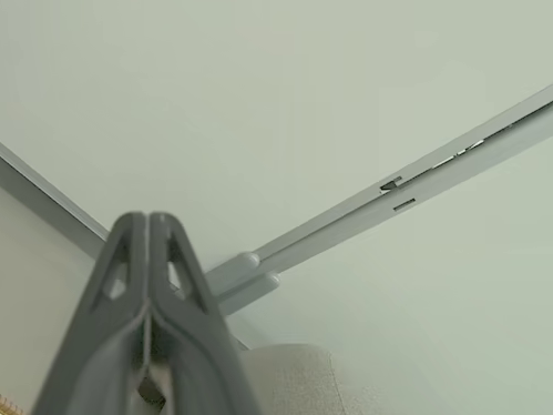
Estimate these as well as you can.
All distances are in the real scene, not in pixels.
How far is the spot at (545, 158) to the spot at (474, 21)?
~27.2 cm.
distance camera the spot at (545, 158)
~91.5 cm.
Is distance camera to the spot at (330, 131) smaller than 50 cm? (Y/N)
N.
